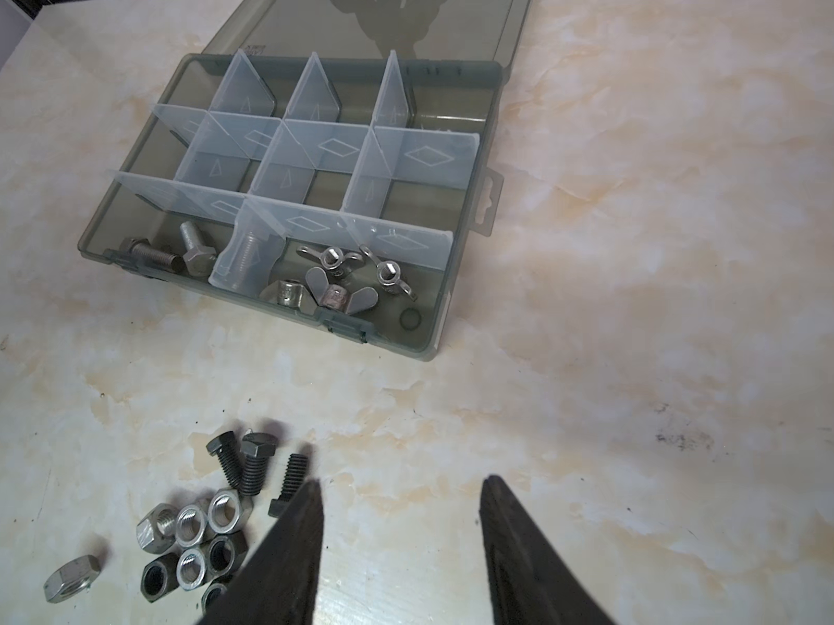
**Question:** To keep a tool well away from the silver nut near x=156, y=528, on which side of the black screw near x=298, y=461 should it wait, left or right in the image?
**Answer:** Right.

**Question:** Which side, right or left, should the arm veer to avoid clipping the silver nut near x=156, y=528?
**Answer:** Right.

